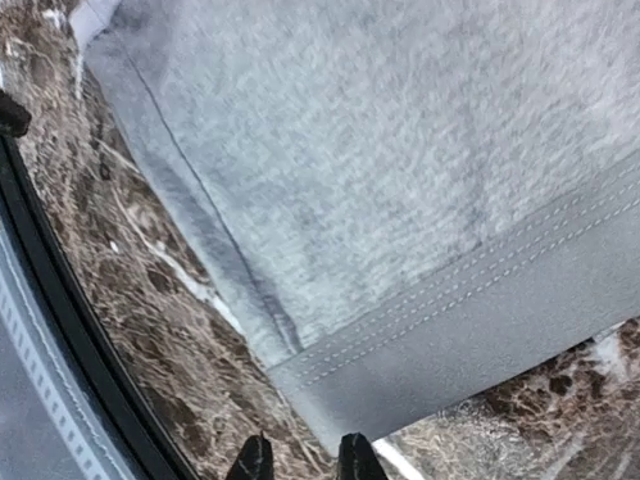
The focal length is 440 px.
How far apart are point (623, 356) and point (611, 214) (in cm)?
3.6

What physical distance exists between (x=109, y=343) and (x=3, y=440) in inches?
12.99

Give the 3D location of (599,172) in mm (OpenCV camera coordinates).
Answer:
(62, -15, 84)

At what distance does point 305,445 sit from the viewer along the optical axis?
5.53 inches

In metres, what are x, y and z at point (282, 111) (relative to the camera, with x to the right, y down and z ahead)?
(-0.010, -0.037, 0.121)

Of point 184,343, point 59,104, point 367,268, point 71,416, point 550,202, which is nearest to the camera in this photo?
point 550,202

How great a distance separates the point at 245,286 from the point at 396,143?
0.067 metres

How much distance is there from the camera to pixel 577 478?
96mm

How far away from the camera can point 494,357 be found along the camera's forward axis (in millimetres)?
101

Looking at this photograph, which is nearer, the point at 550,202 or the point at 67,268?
the point at 550,202

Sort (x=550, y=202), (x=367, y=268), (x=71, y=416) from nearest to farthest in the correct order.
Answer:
(x=550, y=202) → (x=367, y=268) → (x=71, y=416)

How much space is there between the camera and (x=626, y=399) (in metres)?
0.088

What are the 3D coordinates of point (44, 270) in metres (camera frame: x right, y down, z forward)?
(-0.159, 0.017, 0.220)

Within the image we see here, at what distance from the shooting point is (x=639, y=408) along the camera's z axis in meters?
0.086

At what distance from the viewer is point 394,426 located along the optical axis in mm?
119

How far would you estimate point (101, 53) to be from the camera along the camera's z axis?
0.501 ft

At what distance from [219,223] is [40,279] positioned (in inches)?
6.33

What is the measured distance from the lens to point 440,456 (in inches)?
4.57

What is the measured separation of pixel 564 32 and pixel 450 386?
91 millimetres

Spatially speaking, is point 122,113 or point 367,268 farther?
point 122,113

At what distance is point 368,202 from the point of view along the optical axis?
0.374 ft

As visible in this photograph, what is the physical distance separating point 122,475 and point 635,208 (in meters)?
0.260

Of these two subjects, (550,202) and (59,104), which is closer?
(550,202)
